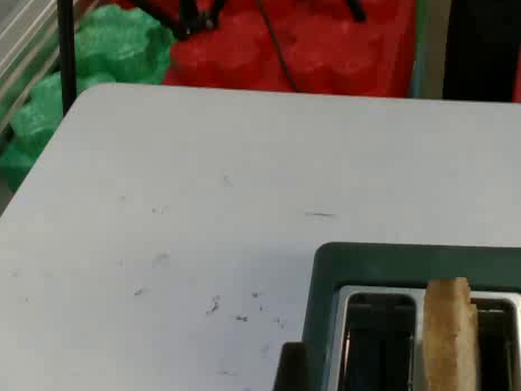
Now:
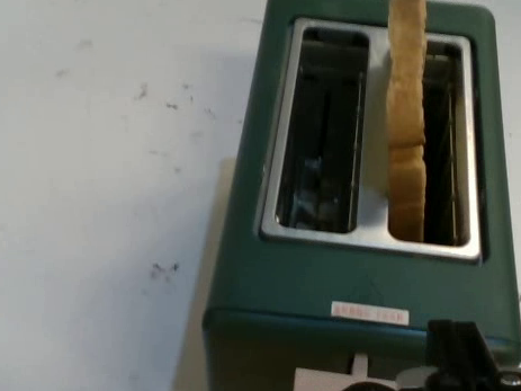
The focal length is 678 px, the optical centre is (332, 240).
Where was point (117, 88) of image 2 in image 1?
[191, 304]
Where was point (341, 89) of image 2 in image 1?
[395, 340]
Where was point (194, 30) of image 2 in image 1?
[263, 233]
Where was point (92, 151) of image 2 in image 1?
[168, 376]
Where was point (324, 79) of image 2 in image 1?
[376, 333]
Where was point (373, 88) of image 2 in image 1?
[420, 365]
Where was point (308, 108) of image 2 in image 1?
[364, 355]
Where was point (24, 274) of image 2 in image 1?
out of view
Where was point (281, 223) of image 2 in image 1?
out of view
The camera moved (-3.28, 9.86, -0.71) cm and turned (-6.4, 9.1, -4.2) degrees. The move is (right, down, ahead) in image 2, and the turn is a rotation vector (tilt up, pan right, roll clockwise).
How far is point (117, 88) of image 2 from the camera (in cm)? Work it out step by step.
Same point in image 1: (191, 304)
Lens distortion: small
Without the rotation = (191, 304) rotated by (6.4, -9.1, 4.2) degrees = (73, 214)
Parallax in y = 214 − 88 = 126 px
Pixels from centre = 214 − 240 = -26 px
Depth = (focal length × move down − pixels from centre × move ahead) ÷ parallax = (678 × 9.86 − (-26) × (-0.71)) ÷ 126 = (6685.08 − 18.46) ÷ 126 = 6666.62 ÷ 126 = 52.9 cm
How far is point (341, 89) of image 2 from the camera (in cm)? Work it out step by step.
Same point in image 1: (395, 340)
Lens distortion: small
Without the rotation = (395, 340) rotated by (6.4, -9.1, 4.2) degrees = (282, 264)
Parallax in y = 264 − 89 = 175 px
Pixels from centre = 264 − 240 = 24 px
Depth = (focal length × move down − pixels from centre × move ahead) ÷ parallax = (678 × 9.86 − 24 × (-0.71)) ÷ 175 = (6685.08 − (-17.04)) ÷ 175 = 6702.12 ÷ 175 = 38.3 cm
